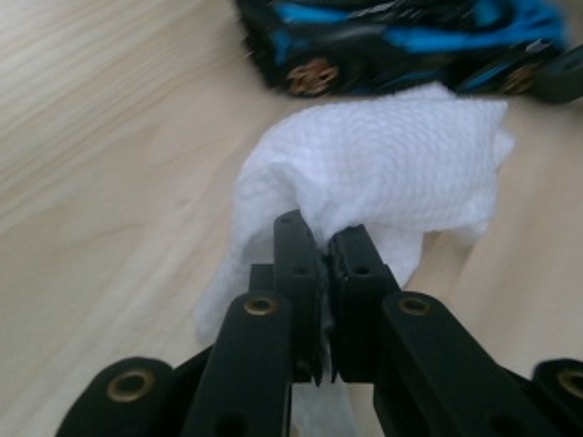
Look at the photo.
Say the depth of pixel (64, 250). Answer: 11.0 centimeters
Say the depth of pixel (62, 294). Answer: 10.5 centimeters
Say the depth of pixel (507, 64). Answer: 15.3 centimeters
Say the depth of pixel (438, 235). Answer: 13.5 centimeters
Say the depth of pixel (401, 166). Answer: 10.1 centimeters
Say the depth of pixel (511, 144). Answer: 15.5 centimeters
